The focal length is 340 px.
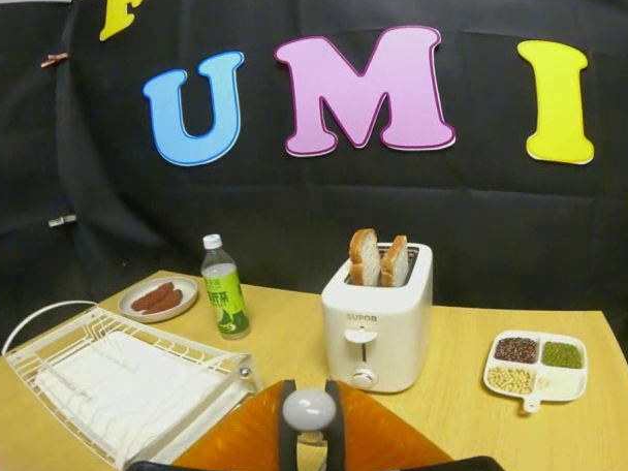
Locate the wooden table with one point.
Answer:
(575, 461)

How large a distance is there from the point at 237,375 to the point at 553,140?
2.343 feet

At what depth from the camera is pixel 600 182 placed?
0.502 metres

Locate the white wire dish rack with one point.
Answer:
[124, 379]

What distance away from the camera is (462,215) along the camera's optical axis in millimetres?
627

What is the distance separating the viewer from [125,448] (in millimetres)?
299

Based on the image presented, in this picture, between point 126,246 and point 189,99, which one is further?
point 126,246

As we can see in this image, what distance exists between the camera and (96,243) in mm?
986

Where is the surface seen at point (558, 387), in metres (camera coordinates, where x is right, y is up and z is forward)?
(0.326, -0.228, 0.317)

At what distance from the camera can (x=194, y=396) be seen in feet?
1.332

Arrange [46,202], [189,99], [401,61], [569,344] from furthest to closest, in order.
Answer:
[46,202]
[189,99]
[401,61]
[569,344]

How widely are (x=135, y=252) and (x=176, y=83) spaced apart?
61.1cm

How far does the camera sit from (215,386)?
0.341 metres

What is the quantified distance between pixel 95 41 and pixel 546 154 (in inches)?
54.70

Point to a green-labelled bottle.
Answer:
[224,290]

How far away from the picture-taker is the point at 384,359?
14.69 inches

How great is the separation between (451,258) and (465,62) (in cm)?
45.9

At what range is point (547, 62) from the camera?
0.462 metres

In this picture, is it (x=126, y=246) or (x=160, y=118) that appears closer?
(x=160, y=118)

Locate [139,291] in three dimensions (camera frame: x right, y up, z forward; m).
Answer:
(-0.441, -0.160, 0.766)

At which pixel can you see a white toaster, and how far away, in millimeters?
(376, 331), 359 millimeters
